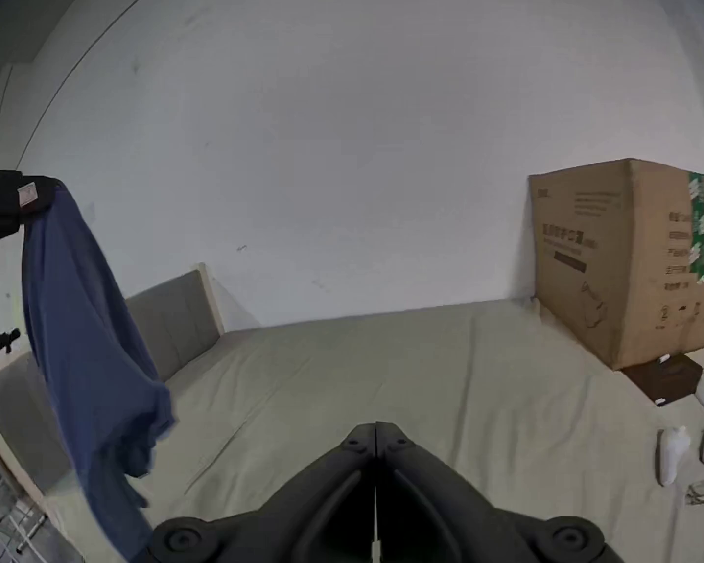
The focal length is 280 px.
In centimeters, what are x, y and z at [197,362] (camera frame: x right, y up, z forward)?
(-66.2, -32.2, 103.2)

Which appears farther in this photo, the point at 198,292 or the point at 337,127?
the point at 198,292

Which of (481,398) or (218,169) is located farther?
(218,169)

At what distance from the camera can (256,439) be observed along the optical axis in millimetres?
524

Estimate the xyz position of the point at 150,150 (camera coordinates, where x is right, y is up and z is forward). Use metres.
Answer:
(-1.127, 0.759, 1.192)

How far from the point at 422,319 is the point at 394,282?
8.21 inches

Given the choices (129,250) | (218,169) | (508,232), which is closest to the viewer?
(508,232)

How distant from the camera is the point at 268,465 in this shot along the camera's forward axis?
44.5cm

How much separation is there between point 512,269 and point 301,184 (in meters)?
0.932

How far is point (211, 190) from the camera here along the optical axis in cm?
118.5

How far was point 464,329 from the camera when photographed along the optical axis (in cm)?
84.1

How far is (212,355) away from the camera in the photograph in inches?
42.29

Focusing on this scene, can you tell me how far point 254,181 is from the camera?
1.136 m

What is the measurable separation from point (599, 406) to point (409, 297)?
827 millimetres

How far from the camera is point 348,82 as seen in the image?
37.55 inches

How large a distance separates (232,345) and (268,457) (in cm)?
77.0

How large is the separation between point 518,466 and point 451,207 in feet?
2.986

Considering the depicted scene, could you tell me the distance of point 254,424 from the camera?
57.8 cm

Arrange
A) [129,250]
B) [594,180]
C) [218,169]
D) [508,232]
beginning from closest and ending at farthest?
1. [594,180]
2. [508,232]
3. [218,169]
4. [129,250]

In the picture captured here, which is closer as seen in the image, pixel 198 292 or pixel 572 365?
pixel 572 365

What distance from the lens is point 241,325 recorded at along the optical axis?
1.335 meters

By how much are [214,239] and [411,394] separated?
1.137m

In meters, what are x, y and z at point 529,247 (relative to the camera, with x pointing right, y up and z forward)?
(0.717, 0.154, 0.977)
